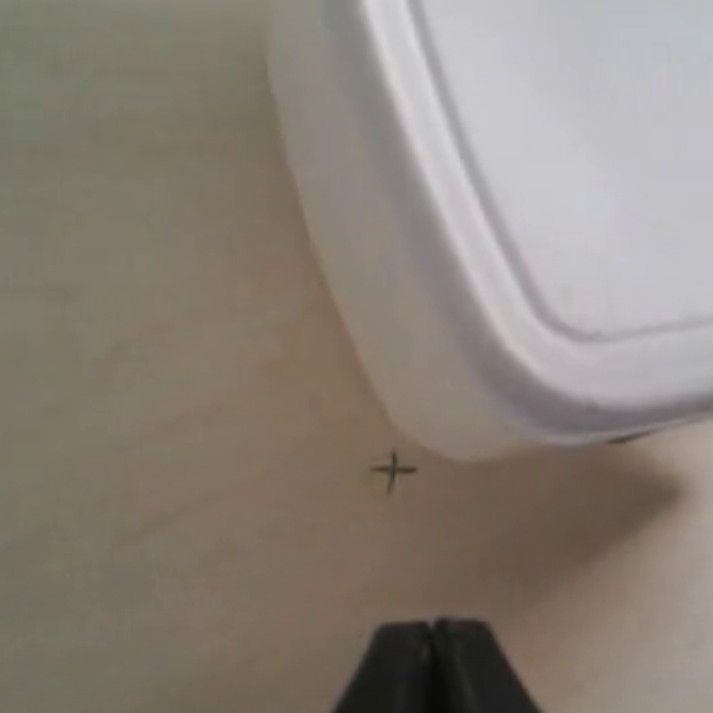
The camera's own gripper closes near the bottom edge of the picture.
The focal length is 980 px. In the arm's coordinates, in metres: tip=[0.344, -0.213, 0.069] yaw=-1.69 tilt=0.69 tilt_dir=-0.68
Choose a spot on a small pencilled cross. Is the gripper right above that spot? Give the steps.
Small pencilled cross: at (397, 473)
Where the gripper would land: (257, 673)
Gap right in the image ~ 0.030 m
Gap up in the image ~ 0.043 m
Image right, in the arm's axes = (cos(yaw), sin(yaw)) = (cos(-1.69), sin(-1.69)) = (-0.119, -0.993)
Image up, in the arm's axes = (-sin(yaw), cos(yaw)) = (0.993, -0.119)
Move = gap right * image right + gap up * image up = 0.030 * (-0.119, -0.993) + 0.043 * (0.993, -0.119) = (0.039, -0.035) m
New position = tip + move = (0.344, -0.213) + (0.039, -0.035) = (0.383, -0.248) m
Length of the move = sqrt(0.039**2 + (-0.035)**2) = 0.052 m
Lined up (within 0.02 m)? 0.052 >= 0.02, so no
